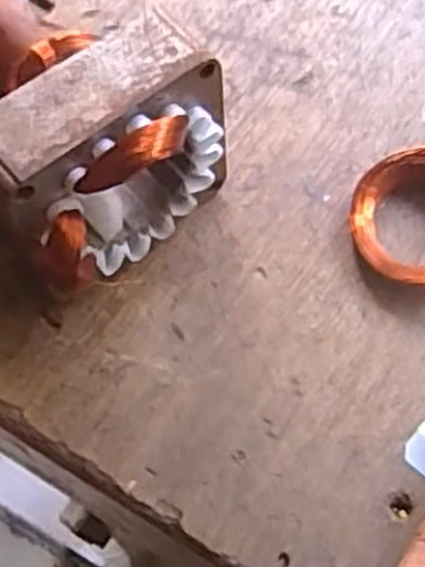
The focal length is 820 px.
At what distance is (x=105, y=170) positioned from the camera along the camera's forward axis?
23.0 centimetres

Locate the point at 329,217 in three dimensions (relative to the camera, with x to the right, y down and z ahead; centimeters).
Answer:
(4.3, -2.4, 29.7)

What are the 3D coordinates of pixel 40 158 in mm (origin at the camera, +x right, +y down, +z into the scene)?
(-45, -33, 224)

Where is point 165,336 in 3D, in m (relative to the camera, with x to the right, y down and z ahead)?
(-0.015, 0.018, 0.280)

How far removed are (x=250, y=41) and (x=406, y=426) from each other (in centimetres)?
16.9

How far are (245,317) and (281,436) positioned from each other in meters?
0.043

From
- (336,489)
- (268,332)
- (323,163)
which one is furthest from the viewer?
(323,163)

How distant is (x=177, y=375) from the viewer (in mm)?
274

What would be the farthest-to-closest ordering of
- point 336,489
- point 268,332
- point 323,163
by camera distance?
point 323,163, point 268,332, point 336,489

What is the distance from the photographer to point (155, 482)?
0.259 meters

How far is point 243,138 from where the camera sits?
315 mm

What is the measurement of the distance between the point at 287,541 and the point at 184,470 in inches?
1.53

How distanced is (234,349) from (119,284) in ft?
0.153

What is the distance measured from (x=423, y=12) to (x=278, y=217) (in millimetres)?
115

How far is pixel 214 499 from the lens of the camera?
0.255m

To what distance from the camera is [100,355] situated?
10.98 inches

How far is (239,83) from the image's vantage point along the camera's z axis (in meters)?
0.326

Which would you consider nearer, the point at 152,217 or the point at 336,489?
the point at 336,489

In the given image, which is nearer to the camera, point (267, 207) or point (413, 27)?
point (267, 207)

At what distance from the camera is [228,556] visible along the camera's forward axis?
0.247 metres

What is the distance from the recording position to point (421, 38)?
0.330 metres

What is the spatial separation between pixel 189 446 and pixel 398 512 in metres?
0.068
